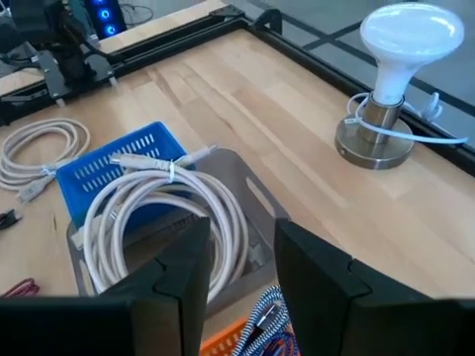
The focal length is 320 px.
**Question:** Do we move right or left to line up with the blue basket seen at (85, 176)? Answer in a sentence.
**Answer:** I'd say left.

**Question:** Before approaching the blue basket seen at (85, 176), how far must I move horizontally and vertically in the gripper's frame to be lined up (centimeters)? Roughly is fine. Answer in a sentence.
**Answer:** Move 19 centimeters left and 10 centimeters down.

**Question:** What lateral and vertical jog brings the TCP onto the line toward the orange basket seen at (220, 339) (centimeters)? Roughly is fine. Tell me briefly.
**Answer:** 1 centimeter left and 16 centimeters down.

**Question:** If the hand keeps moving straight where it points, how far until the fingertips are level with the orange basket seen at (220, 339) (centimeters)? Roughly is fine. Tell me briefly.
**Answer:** Estimated 10 centimeters.

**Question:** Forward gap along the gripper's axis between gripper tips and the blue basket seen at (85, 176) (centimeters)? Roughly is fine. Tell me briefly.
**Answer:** Something like 31 centimeters.

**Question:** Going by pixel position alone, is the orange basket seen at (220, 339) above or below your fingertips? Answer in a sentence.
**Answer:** In the picture, the orange basket seen at (220, 339) is below the fingertips.

